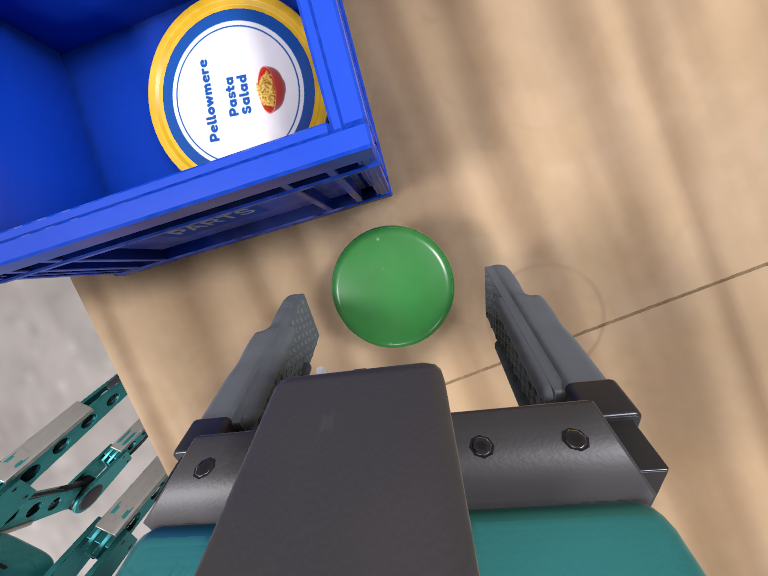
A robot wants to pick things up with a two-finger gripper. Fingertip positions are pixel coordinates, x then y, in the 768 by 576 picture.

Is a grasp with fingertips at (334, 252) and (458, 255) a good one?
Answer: Yes

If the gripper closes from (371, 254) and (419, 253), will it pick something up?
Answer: No

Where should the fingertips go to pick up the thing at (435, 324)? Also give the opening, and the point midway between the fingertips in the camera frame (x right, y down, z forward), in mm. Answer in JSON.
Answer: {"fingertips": [[340, 237], [451, 327]], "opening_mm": 86, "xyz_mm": [7, -3, 185]}

